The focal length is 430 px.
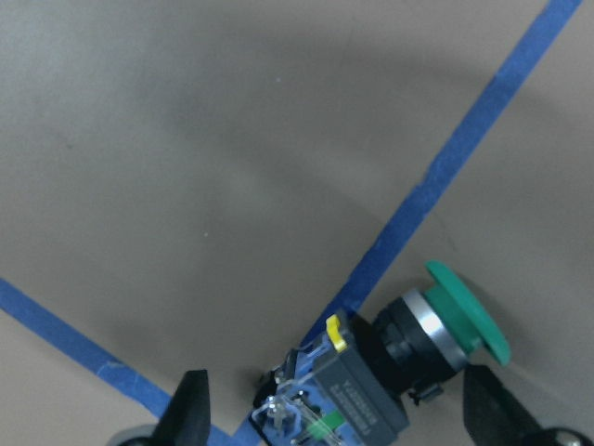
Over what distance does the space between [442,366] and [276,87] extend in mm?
108

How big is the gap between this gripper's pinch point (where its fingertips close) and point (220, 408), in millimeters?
44

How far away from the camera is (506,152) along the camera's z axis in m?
0.156

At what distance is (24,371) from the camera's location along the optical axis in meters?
0.160

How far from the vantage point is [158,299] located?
0.159 metres

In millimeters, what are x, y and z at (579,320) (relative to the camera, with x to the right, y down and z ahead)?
(105, 36, 160)

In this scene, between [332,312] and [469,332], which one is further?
[332,312]

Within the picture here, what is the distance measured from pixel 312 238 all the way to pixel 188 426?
72mm

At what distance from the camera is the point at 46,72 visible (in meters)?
0.153

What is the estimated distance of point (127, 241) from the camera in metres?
0.157

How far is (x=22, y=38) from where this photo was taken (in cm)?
15.2

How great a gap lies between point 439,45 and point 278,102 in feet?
0.199

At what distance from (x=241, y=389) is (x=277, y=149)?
90 mm

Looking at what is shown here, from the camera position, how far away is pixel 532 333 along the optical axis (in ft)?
0.526

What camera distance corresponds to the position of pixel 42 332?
15.9 cm

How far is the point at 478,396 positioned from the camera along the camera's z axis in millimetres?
133

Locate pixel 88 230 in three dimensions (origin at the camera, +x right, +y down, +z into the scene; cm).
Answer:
(-7.7, 0.2, 15.7)

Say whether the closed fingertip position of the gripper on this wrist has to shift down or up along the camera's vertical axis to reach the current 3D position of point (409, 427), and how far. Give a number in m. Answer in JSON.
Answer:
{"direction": "down", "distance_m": 0.019}

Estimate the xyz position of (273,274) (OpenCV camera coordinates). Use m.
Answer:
(-0.010, 0.018, 0.158)

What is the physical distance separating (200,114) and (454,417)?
0.146 m

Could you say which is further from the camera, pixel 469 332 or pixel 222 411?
pixel 222 411

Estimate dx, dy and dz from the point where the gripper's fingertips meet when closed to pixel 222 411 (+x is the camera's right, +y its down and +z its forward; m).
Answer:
(-0.041, 0.012, 0.001)

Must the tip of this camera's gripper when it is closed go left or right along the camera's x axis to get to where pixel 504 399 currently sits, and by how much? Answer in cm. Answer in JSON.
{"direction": "right", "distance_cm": 4.6}

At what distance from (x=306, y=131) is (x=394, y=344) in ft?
0.257

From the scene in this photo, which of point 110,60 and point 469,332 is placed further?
point 110,60
